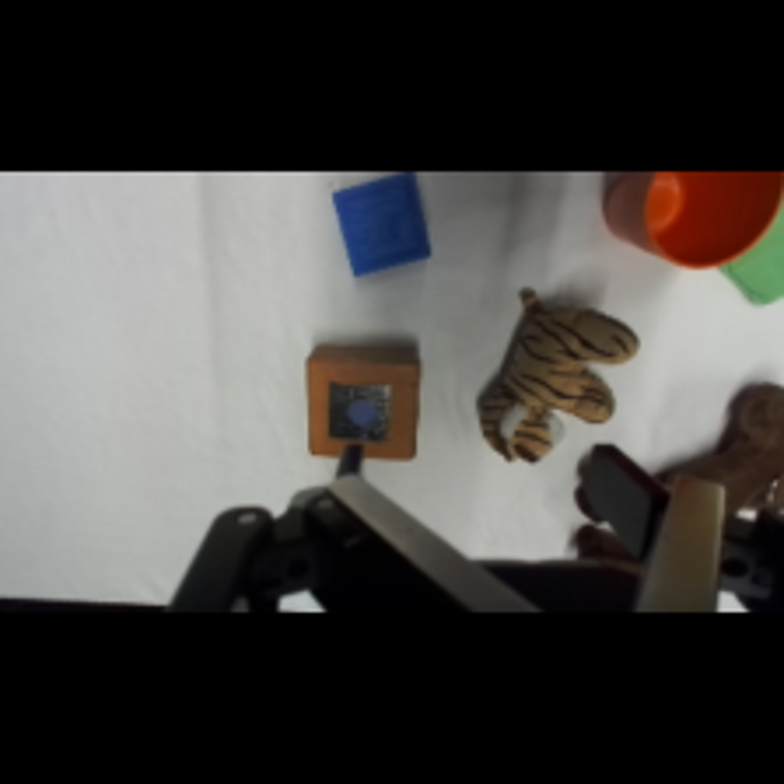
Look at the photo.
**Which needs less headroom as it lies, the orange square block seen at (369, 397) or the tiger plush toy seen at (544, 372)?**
The orange square block.

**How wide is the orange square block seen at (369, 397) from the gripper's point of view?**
8.6 cm.

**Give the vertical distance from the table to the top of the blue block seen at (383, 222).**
5.2 cm.

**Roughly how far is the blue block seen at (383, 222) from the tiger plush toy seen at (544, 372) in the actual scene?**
15.5 cm.

